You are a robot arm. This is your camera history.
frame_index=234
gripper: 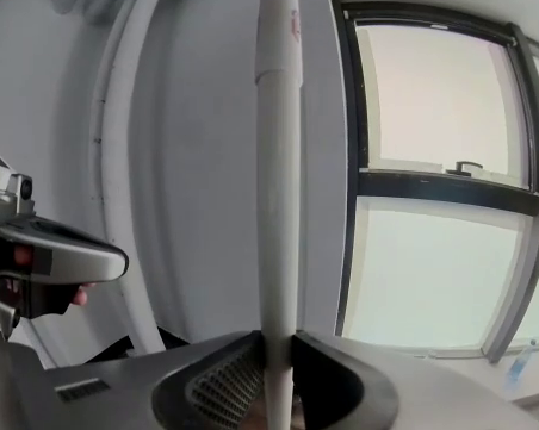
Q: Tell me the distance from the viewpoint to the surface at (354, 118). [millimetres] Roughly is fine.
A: 595 millimeters
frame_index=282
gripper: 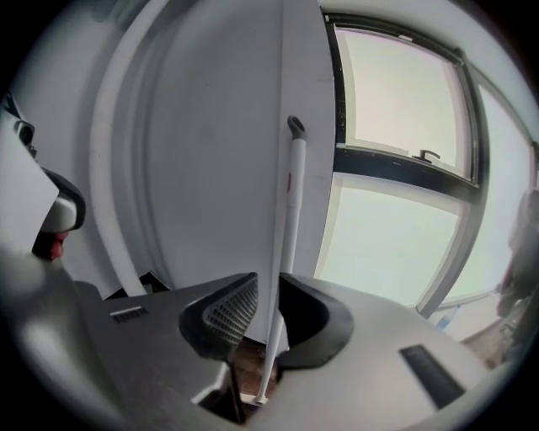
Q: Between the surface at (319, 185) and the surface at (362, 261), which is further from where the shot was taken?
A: the surface at (362, 261)
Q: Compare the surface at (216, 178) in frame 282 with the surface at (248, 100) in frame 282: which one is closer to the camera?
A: the surface at (248, 100) in frame 282
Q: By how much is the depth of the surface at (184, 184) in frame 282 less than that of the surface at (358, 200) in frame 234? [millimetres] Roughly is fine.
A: 350 millimeters
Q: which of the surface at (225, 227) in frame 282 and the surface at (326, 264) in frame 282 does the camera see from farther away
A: the surface at (326, 264) in frame 282
